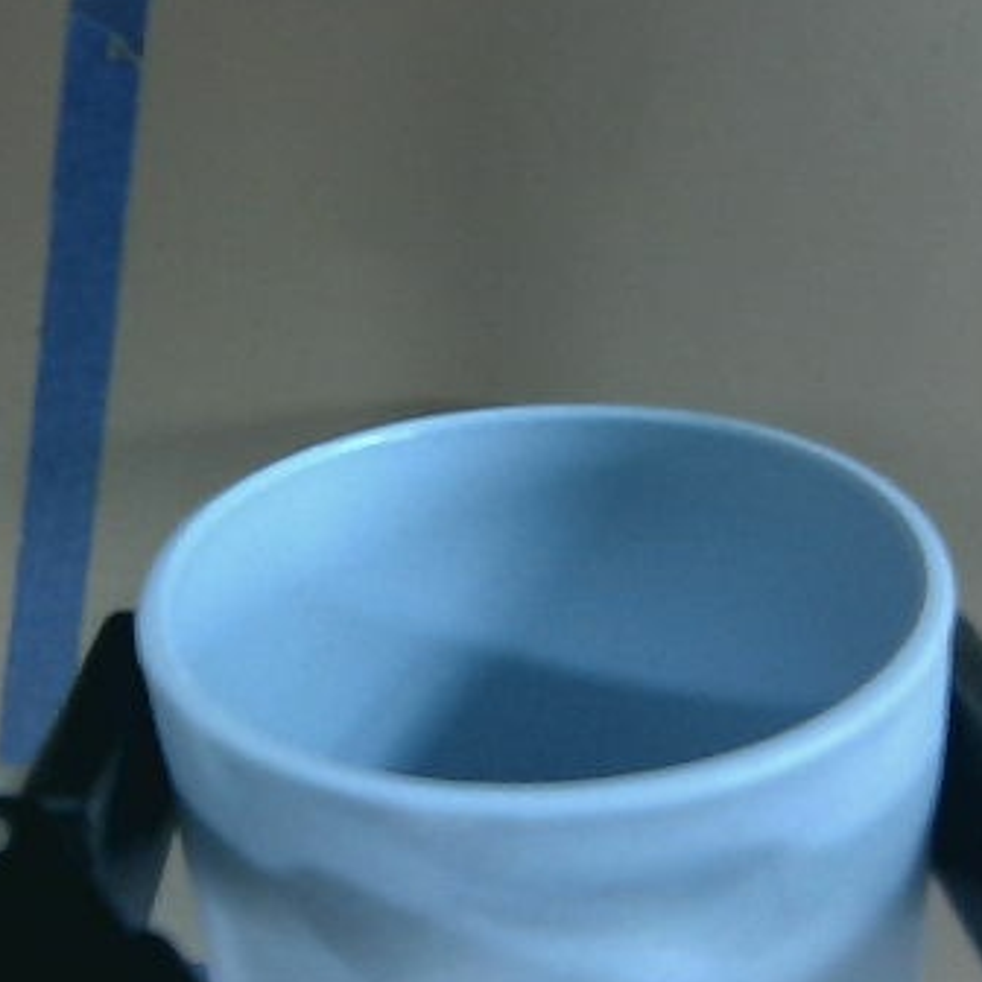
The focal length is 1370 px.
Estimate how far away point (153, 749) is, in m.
0.13
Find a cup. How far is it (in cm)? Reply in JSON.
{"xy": [547, 702], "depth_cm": 16.8}
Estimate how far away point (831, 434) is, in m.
0.19
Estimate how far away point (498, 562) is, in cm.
16.7
